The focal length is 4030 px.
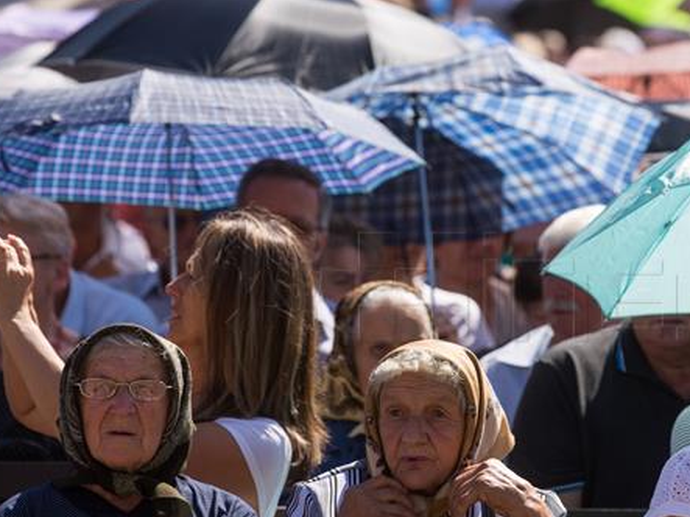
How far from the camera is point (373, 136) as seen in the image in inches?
508

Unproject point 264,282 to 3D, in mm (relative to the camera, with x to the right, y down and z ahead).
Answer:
(-201, 60, 10006)

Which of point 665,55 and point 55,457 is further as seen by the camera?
point 665,55

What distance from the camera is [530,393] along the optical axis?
38.1ft

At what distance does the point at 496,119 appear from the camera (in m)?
15.6

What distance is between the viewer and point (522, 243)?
54.4ft

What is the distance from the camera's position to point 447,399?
343 inches

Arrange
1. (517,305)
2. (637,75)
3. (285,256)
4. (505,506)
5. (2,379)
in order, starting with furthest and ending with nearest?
(637,75)
(517,305)
(2,379)
(285,256)
(505,506)

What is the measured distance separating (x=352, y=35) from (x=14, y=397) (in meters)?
6.41

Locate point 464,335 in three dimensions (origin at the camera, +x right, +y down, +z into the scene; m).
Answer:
(0.41, 0.27, 13.92)

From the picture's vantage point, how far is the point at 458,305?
14.0 meters

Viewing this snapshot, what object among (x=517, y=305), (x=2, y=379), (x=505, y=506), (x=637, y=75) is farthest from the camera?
(x=637, y=75)

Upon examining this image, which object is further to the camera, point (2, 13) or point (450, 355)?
point (2, 13)

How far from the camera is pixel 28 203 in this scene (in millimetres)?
13095

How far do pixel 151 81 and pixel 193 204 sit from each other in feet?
7.19

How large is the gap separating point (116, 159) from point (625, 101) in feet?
6.33

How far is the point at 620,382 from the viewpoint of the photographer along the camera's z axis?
38.2 ft

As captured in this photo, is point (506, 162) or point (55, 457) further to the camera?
point (506, 162)

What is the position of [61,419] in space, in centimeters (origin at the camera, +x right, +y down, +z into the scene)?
(-61, 35, 873)

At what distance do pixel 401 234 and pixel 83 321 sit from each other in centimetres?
303

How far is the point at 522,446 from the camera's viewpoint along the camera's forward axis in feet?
37.5

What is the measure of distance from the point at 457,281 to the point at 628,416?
4.32 metres

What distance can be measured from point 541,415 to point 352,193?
4.16 metres
